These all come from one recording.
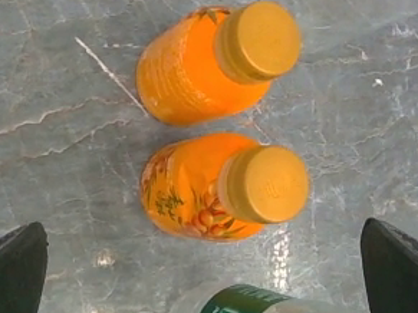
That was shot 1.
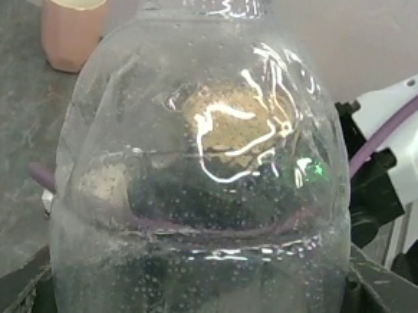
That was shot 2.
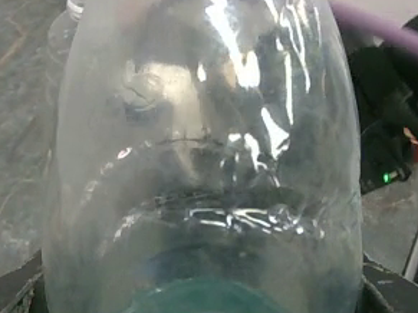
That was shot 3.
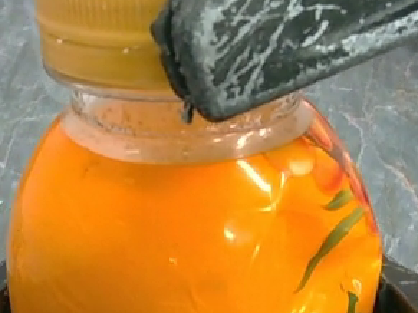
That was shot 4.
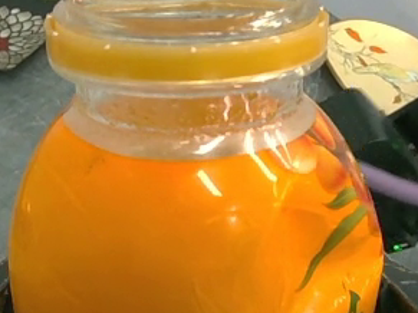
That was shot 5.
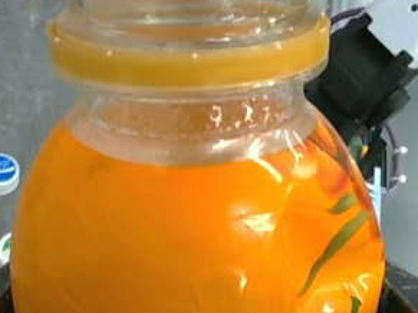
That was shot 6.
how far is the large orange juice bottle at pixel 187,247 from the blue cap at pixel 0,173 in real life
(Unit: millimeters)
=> 397
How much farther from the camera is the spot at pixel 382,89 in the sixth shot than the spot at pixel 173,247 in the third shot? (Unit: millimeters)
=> 401
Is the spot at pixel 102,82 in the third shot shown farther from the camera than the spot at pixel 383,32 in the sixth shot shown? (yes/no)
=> No
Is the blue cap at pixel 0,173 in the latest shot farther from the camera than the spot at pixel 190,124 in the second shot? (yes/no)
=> Yes
